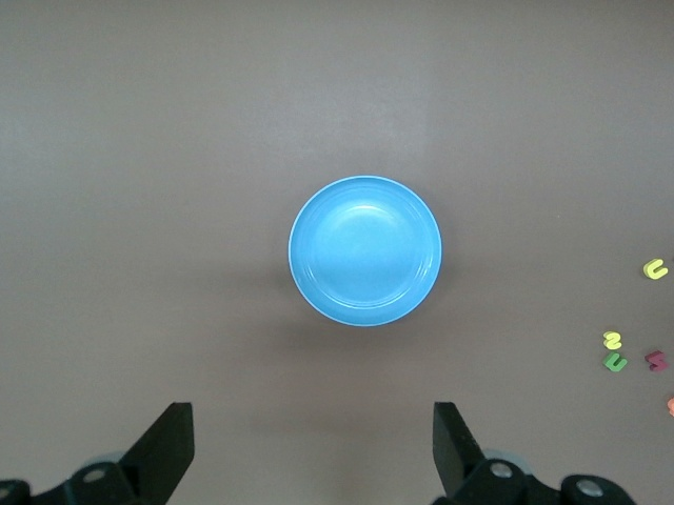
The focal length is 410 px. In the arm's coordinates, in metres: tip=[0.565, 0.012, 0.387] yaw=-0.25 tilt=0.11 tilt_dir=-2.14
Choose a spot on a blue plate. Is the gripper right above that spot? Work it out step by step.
Blue plate: pixel (363, 244)
Spot straight below the gripper: (342, 247)
Error right in the picture ~ 0.027 m
Error up in the picture ~ 0.004 m
Picture right, in the arm's axes = (cos(yaw), sin(yaw)) = (cos(-0.25), sin(-0.25)) = (0.969, -0.247)
Picture up, in the arm's axes = (-sin(yaw), cos(yaw)) = (0.247, 0.969)
Move = error right * picture right + error up * picture up = 0.027 * (0.969, -0.247) + 0.004 * (0.247, 0.969) = (0.027, -0.003) m
Target = tip + move = (0.565, 0.012) + (0.027, -0.003) = (0.592, 0.009) m
Length of the move = sqrt(0.027**2 + (-0.003)**2) = 0.027 m
Lined up (within 0.02 m)? 0.027 >= 0.02, so no
